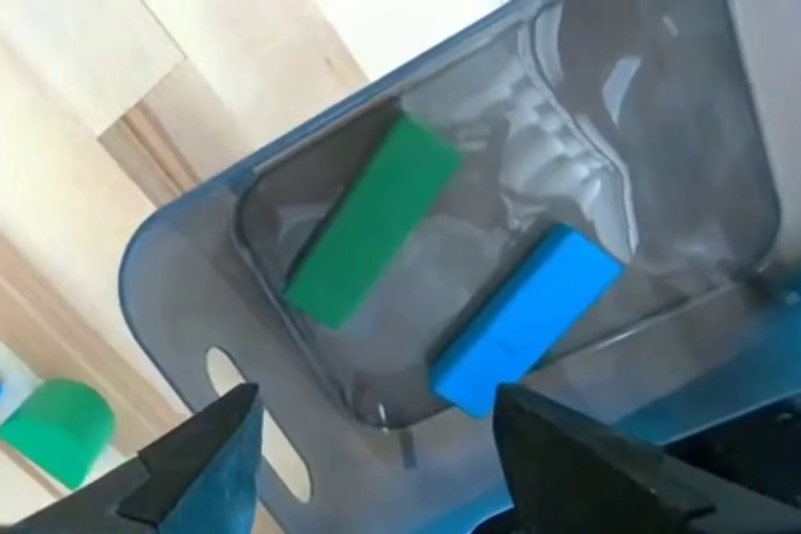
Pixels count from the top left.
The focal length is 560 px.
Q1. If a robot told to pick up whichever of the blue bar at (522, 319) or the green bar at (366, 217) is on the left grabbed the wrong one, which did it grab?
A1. the blue bar

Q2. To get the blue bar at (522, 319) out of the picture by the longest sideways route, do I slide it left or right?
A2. left

